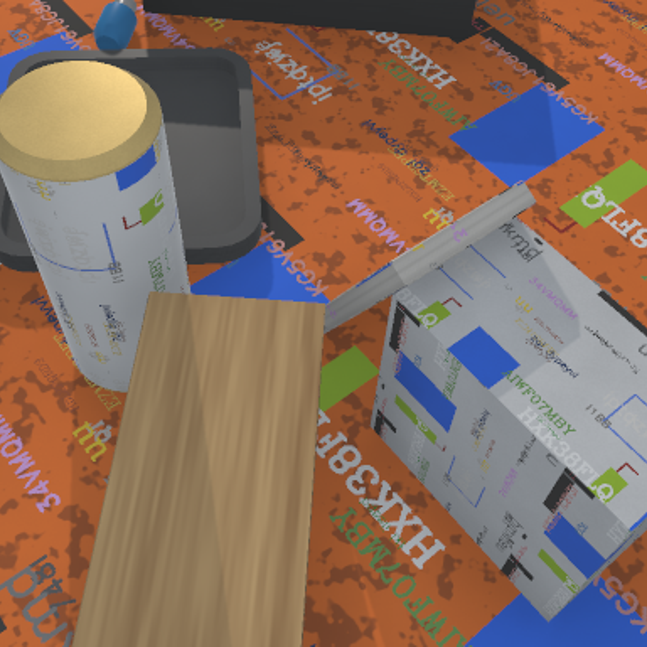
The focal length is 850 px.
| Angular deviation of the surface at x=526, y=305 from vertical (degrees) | 90 |
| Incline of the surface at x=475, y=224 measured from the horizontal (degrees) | 28 |
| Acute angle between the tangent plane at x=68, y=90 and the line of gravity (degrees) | 90 |
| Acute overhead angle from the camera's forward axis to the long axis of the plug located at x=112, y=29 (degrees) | 5 |
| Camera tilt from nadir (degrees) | 34 |
